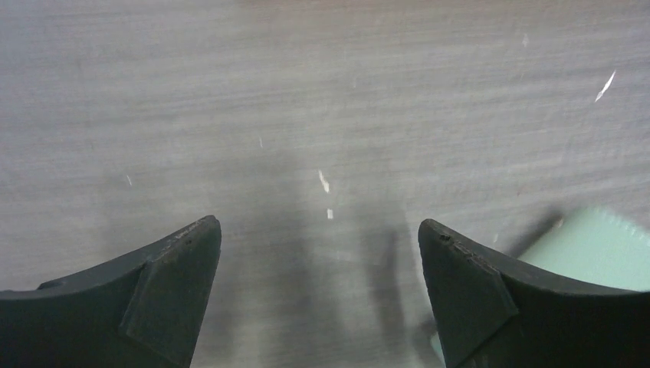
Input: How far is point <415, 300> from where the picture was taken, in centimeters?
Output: 16.1 cm.
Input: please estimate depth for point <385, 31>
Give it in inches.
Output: 8.2 in.
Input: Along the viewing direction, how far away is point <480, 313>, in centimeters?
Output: 9.1 cm.
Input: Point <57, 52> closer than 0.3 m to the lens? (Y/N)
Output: Y.
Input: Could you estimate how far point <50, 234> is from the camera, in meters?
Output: 0.162 m.
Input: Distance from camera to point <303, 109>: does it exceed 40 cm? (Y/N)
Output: N.
